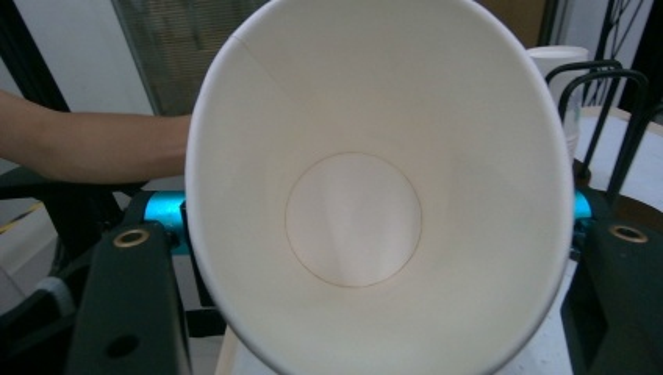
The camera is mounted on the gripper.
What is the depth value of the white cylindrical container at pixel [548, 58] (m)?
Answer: 0.304
